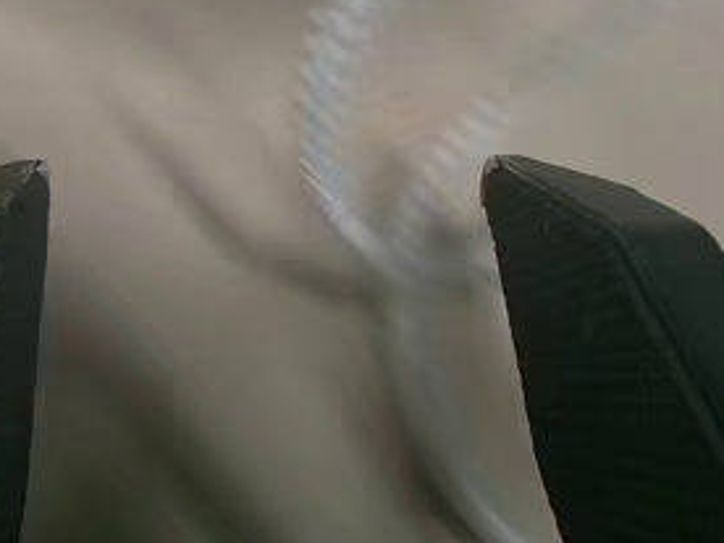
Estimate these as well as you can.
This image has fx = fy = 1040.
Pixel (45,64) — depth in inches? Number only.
4.3

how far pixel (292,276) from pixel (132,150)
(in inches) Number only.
0.9

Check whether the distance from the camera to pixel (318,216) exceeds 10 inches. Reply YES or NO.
NO.

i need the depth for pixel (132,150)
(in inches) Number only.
4.3

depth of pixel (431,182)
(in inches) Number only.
4.7

